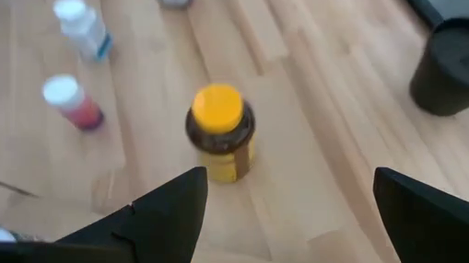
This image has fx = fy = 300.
Filling the blank in 'the yellow-capped amber bottle at [219, 117] is to the ___ of the white bottle cap at [62, 88]', which word makes it false, left or right?
left
Listing the yellow-capped amber bottle at [219, 117] and the white bottle cap at [62, 88] by position from left to right, someone accidentally reversed the order. Which ended up first, the white bottle cap at [62, 88] or the yellow-capped amber bottle at [219, 117]?
the yellow-capped amber bottle
